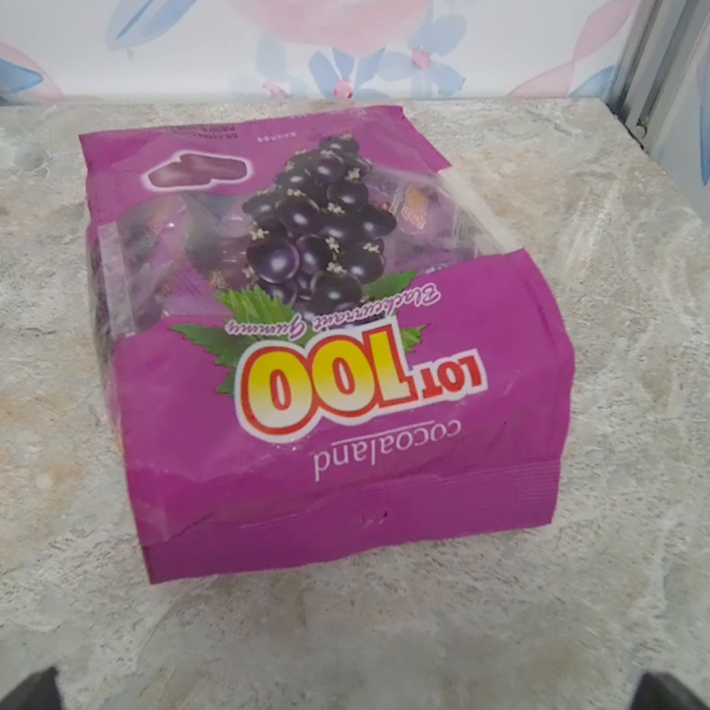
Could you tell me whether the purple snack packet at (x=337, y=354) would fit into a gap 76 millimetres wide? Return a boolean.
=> False
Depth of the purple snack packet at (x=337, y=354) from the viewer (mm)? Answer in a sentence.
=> The purple snack packet at (x=337, y=354) sits 171 millimetres from the camera.
